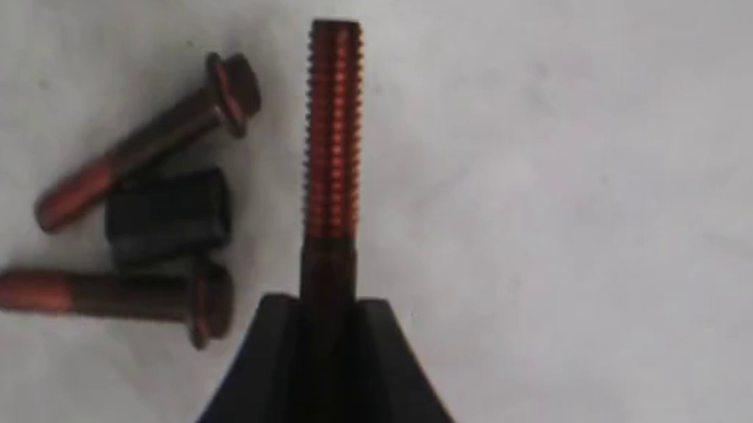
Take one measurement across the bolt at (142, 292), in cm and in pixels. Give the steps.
Actual size ≈ 7.3 cm
Edges: (17, 268), (232, 310)
Size in the image = √((232 - 17)² + (310 - 268)²) = 219 px
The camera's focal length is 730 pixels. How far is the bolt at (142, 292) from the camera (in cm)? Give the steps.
Distance = focal length × actual size / size in the image = 730 × 7.3 / 219 = 24.3 cm
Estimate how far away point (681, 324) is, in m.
0.227
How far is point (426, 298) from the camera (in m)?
0.234
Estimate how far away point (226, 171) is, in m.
0.239
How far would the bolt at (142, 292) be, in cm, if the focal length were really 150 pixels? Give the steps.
Distance = focal length × actual size / size in the image = 150 × 7.3 / 219 = 5.0 cm
